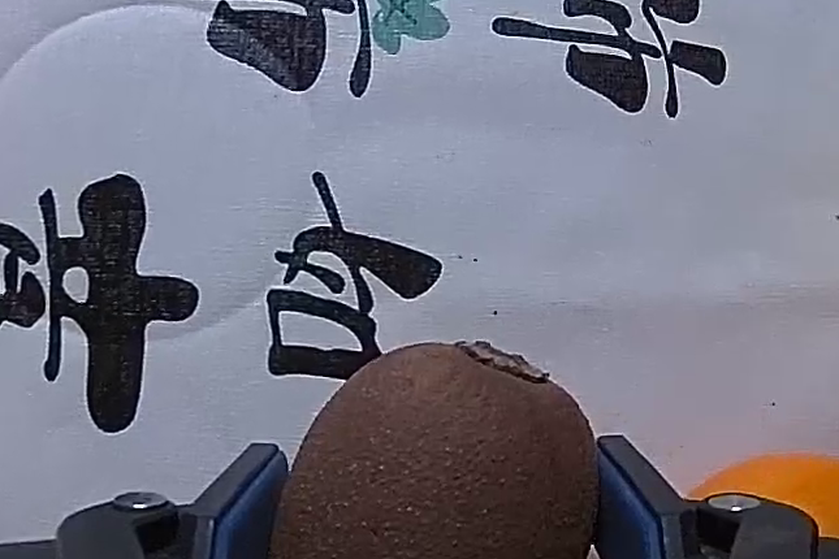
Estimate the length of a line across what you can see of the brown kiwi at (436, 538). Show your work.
True span ≈ 4.3 cm
Edges: (277, 518), (584, 558)
Span in the image = √((584 - 277)² + (558 - 518)²) = 310 px
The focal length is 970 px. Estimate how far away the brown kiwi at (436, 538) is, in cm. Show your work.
Distance = focal length · true span / span in the image = 970 · 4.3 / 310 = 13.5 cm
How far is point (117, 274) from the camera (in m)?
0.173
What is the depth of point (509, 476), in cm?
12.7
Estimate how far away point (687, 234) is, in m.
0.194
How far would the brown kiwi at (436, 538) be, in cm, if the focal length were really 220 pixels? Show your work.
Distance = focal length · true span / span in the image = 220 · 4.3 / 310 = 3.1 cm
